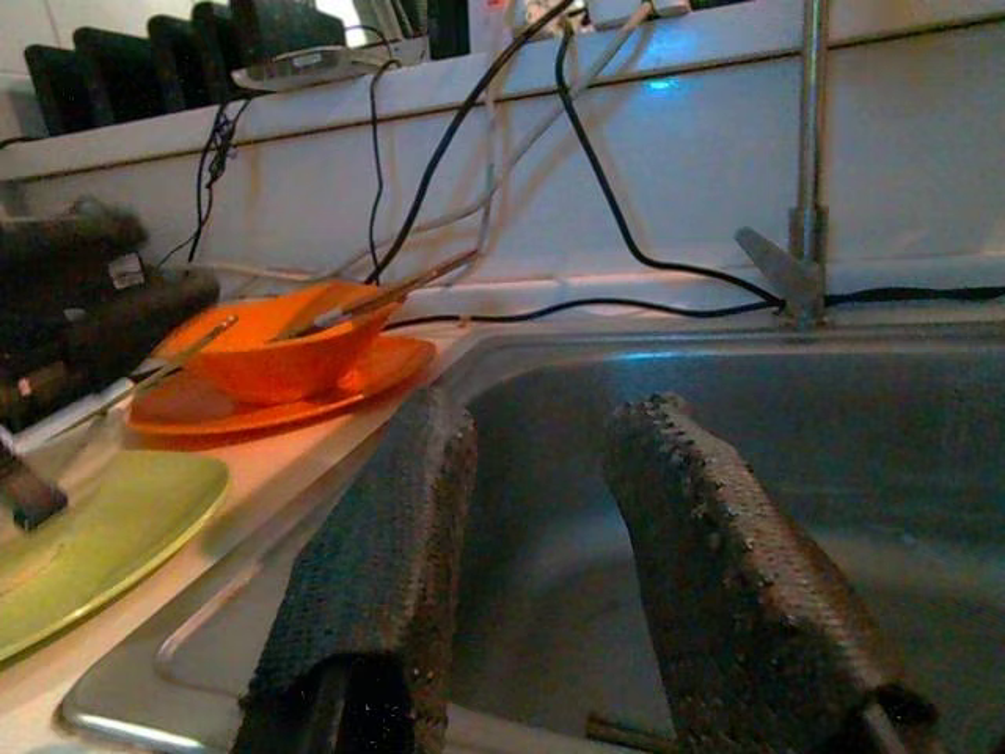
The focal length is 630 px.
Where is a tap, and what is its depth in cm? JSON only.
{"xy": [793, 270], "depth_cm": 44.6}
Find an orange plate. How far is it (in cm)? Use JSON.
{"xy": [186, 407], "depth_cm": 46.9}
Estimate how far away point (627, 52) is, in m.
0.484
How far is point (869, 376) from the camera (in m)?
0.437
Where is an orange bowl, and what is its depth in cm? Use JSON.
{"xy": [256, 369], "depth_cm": 42.1}
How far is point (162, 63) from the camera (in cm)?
70.9
